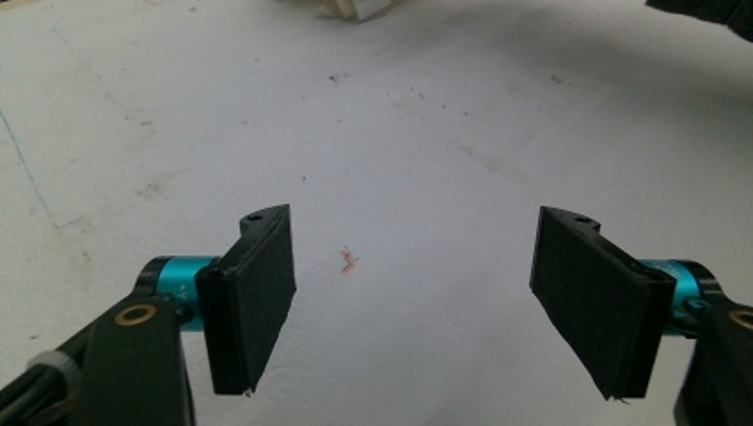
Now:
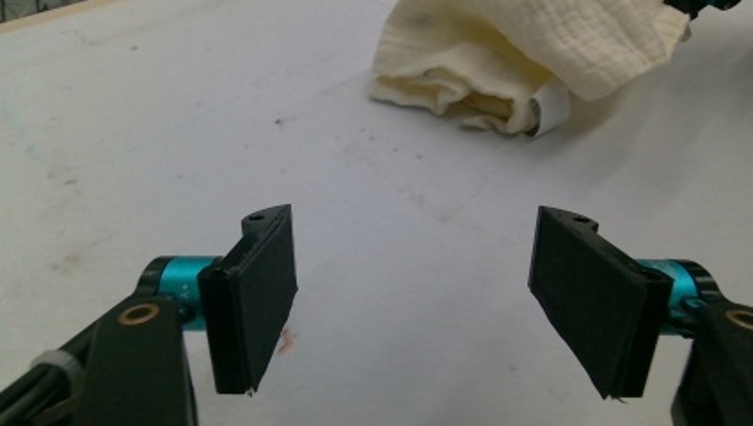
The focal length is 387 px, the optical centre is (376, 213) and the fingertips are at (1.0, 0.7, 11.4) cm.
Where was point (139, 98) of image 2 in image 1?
[200, 54]
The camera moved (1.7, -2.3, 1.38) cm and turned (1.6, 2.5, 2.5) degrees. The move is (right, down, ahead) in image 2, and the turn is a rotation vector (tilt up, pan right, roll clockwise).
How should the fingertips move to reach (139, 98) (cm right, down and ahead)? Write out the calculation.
Same point in image 1: (200, 54)
Lens distortion: small
Without the rotation = (200, 54) rotated by (-1.6, -2.5, -2.5) degrees = (175, 71)
Shift in x = 175 - 139 = 36 px
Pixels from centre = 175 - 376 = -201 px
Depth = (focal length × move right - pixels from centre × move ahead) / shift = (387 × 1.7 - (-201) × 1.38) / 36 = (657.9 - (-277.38)) / 36 = 935.28 / 36 = 26.0 cm
Right of the camera ≈ -16.1 cm
Down from the camera ≈ -7.8 cm
Offset = (right, down, depth) - fingertips = (-16.1, -7.8, 26.0) - (1.0, 0.7, 11.4) = (-17.1, -8.5, 14.6) cm
Between the fingers? no
